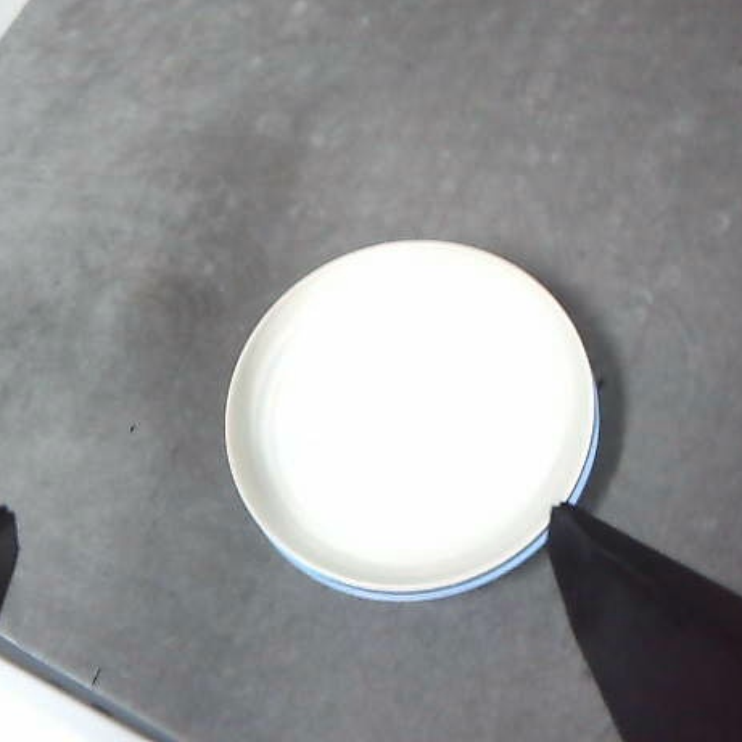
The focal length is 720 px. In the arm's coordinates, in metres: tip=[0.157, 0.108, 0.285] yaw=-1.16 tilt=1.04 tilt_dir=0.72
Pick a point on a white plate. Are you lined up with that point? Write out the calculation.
White plate: pixel (404, 403)
Where the gripper would land if lowered straight down: (553, 730)
Error right in the image: about -0.048 m
Error up in the image: about 0.173 m
Image right, in the arm's axes = (cos(yaw), sin(yaw)) = (cos(-1.16), sin(-1.16)) = (0.399, -0.917)
Image up, in the arm's axes = (-sin(yaw), cos(yaw)) = (0.917, 0.399)
Move = error right * image right + error up * image up = -0.048 * (0.399, -0.917) + 0.173 * (0.917, 0.399) = (0.139, 0.113) m
Goal = tip + move = (0.157, 0.108) + (0.139, 0.113) = (0.296, 0.221) m
Length of the move = sqrt(0.139^2 + 0.113^2) = 0.179 m
Lined up (within 0.02 m)? 0.179 >= 0.02, so no
